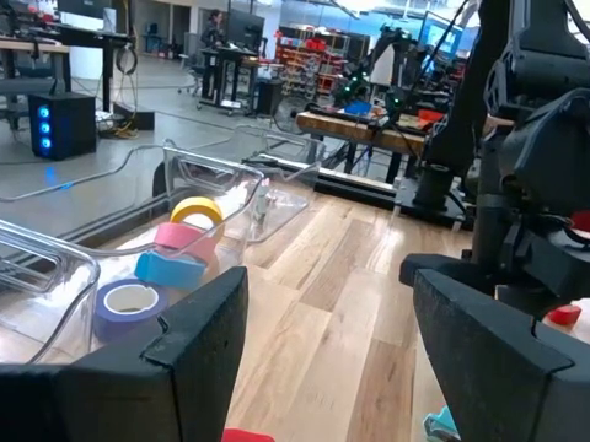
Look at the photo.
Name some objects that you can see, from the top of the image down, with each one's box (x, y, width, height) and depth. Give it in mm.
1. black office chair: [184, 52, 21, 45], 5051 mm
2. black computer tower: [28, 92, 69, 69], 3323 mm
3. yellow tape roll: [170, 196, 54, 46], 459 mm
4. pink tape roll: [154, 222, 62, 41], 397 mm
5. teal plastic object: [134, 252, 72, 38], 364 mm
6. purple tape roll: [92, 279, 76, 64], 328 mm
7. teal plastic object: [424, 406, 34, 34], 275 mm

